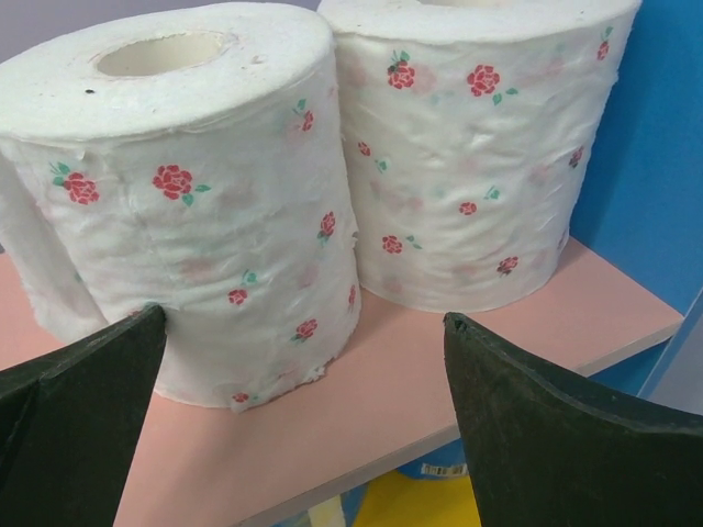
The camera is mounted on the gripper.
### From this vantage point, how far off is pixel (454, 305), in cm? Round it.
Approx. 21 centimetres.

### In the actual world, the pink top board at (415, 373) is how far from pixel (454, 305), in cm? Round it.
Approx. 4 centimetres.

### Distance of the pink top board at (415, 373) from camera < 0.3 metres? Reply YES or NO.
YES.

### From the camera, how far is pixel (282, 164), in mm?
Approx. 127 millimetres.

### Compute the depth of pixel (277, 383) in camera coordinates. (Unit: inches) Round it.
Approx. 7 inches.

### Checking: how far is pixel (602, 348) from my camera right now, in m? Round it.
Approx. 0.20 metres.

